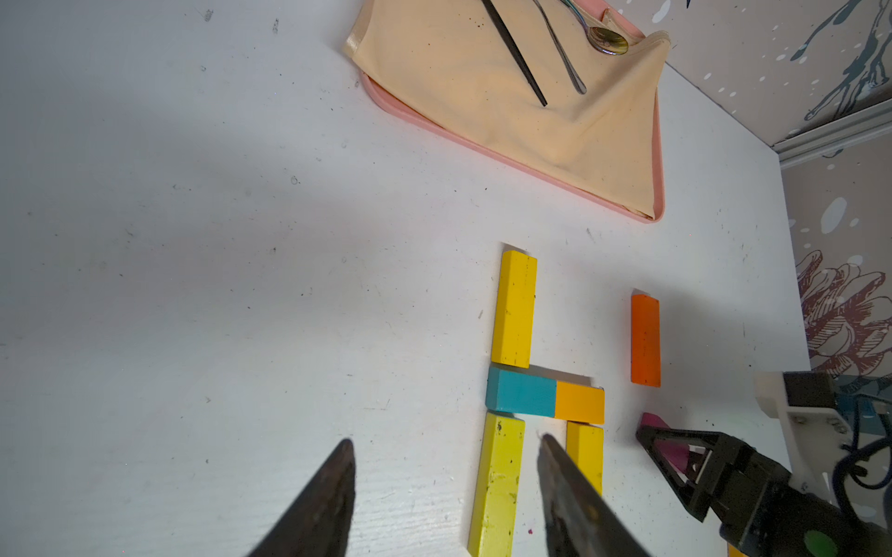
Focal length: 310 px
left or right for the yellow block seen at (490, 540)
right

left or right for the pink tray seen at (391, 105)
left

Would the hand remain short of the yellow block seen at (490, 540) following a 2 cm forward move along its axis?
Yes.

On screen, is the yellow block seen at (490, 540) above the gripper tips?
No.

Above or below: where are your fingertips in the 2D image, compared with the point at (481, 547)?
Above.

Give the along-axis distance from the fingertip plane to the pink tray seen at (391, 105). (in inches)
8.4

